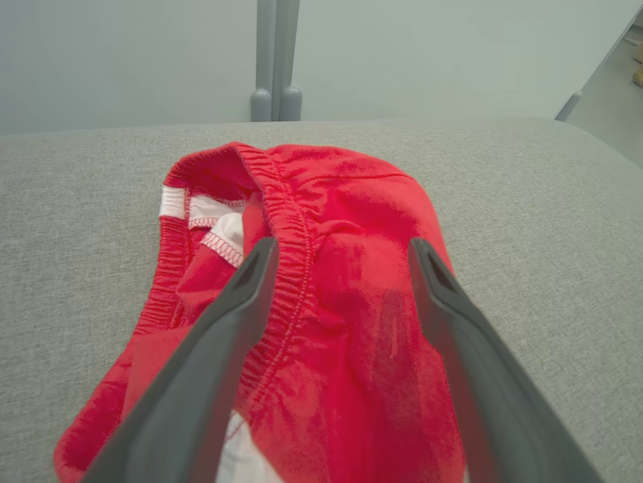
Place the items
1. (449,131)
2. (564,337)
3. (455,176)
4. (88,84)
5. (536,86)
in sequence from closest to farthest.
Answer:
1. (564,337)
2. (455,176)
3. (449,131)
4. (88,84)
5. (536,86)

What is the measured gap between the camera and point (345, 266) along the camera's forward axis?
5.23 inches

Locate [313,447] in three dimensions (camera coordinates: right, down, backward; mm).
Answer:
(-2, 68, -109)

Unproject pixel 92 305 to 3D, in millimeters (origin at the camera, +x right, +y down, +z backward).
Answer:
(-117, 33, -168)

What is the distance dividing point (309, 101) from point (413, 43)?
236mm

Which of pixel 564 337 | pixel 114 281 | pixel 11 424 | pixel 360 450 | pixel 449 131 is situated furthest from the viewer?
pixel 449 131

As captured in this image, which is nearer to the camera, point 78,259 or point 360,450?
point 360,450

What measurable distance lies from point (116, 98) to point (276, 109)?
0.256 m

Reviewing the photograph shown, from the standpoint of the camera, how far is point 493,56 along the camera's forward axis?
0.706 m

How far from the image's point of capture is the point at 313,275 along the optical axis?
13.5 centimetres

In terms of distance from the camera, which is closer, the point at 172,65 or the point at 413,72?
the point at 172,65

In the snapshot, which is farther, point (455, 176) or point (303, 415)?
point (455, 176)

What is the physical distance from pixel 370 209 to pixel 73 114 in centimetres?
53.6

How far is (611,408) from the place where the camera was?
0.180 metres

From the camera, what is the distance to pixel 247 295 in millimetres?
87

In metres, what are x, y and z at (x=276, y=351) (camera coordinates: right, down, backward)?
(-0.016, 0.040, -0.120)

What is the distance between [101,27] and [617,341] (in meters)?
0.635

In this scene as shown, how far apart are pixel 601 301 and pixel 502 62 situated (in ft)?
2.347

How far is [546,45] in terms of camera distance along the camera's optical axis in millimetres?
735

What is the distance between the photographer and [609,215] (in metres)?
0.311

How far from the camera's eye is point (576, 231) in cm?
28.1

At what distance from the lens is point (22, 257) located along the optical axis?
175 mm

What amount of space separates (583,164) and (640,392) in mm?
295
